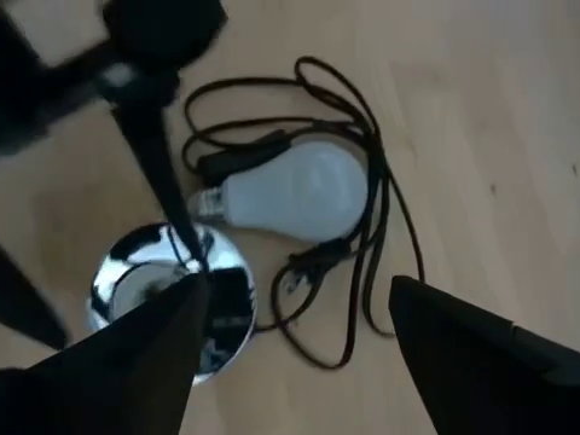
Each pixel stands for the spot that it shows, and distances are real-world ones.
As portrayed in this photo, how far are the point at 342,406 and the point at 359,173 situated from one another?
5.77 inches

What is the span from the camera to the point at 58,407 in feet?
0.14

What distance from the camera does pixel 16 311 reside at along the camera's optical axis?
0.444ft

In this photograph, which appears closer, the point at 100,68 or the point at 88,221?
the point at 100,68

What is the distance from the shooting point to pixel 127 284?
0.747 feet

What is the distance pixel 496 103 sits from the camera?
301 millimetres

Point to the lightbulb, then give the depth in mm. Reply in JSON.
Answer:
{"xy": [300, 190], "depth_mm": 255}

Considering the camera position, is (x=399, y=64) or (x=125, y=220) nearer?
(x=125, y=220)

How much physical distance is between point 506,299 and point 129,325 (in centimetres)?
26.9

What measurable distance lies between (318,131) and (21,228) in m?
0.20

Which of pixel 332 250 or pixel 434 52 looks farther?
pixel 434 52

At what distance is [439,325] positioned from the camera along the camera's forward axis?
3.30 inches

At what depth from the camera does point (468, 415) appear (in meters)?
0.07

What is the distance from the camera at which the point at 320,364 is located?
24.0cm

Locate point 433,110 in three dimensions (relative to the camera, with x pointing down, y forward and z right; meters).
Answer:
(-0.077, 0.290, 0.102)

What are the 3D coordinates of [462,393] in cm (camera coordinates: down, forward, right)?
(3.3, 7.7, 3.3)

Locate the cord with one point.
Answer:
(354,243)

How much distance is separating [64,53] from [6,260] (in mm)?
159

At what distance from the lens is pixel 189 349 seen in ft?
0.29
